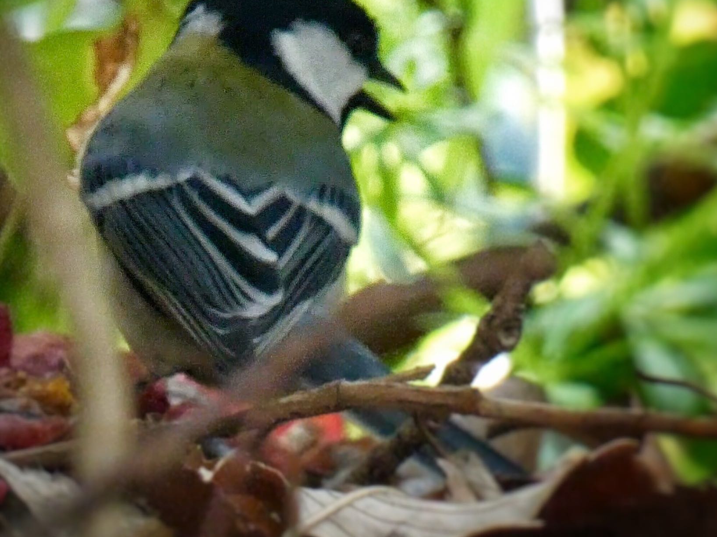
**Judge whether the dry brown leaf at pixel (410, 522) lies more than 210 millimeters away from the camera.**
Yep.

**Depth check: which is nearer the camera, the brown branch at pixel (479, 406) or the small bird at pixel (243, 183)?**
The brown branch.

**From the camera, how far is the spot at (108, 192) in mm?**
471 millimeters.

